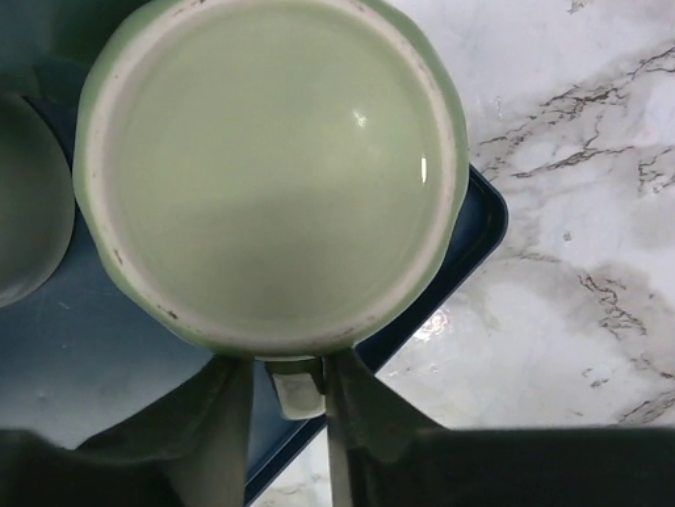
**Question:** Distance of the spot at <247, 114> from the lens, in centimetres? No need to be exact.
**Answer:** The camera is 10 centimetres from the spot at <247, 114>.

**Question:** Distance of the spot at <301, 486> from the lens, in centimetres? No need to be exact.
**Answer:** The camera is 22 centimetres from the spot at <301, 486>.

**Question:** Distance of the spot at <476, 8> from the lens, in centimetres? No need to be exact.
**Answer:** The camera is 19 centimetres from the spot at <476, 8>.

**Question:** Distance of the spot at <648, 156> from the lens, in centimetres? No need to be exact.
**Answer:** The camera is 21 centimetres from the spot at <648, 156>.

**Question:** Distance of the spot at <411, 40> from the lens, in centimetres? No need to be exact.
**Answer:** The camera is 10 centimetres from the spot at <411, 40>.

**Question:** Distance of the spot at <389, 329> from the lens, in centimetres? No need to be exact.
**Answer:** The camera is 20 centimetres from the spot at <389, 329>.

